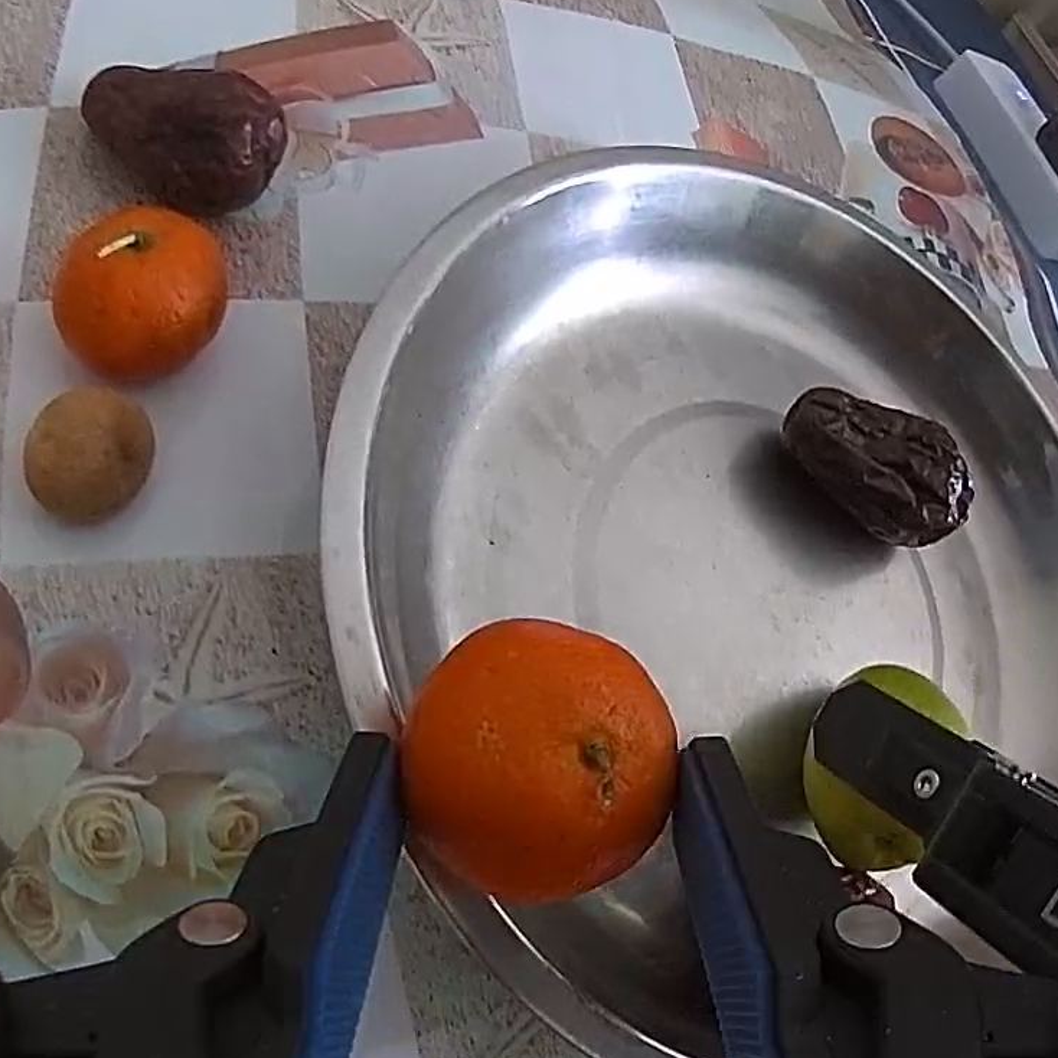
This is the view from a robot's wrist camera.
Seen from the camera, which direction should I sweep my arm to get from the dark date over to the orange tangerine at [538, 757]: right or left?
right
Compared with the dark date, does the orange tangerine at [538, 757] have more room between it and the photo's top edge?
yes
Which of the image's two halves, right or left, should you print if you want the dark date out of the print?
right
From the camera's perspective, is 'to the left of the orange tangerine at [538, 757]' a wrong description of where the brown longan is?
no
